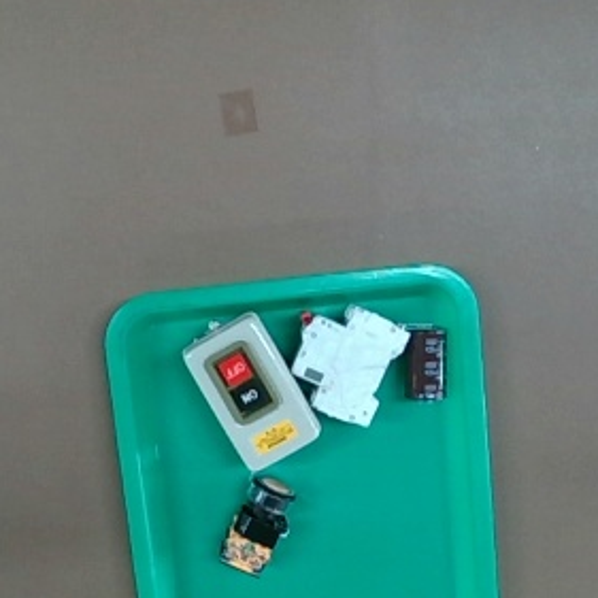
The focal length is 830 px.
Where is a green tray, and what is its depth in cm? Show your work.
Location: (384, 575)
Edges: (129, 516), (489, 479)
Span in the image = √((489 - 129)² + (516 - 479)²) = 362 px
Real span ≈ 26.2 cm
Depth = focal length · real span / span in the image = 830 · 26.2 / 362 = 60.1 cm
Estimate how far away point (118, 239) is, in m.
0.595
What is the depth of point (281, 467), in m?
0.617
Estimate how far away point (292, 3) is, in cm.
57.1
